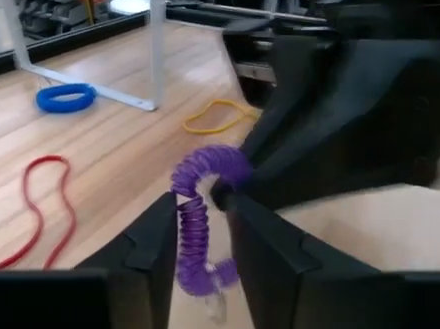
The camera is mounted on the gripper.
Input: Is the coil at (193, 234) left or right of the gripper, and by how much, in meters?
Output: 0.004 metres to the left.
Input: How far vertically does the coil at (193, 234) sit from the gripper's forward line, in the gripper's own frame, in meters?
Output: Looks like 0.004 metres down.
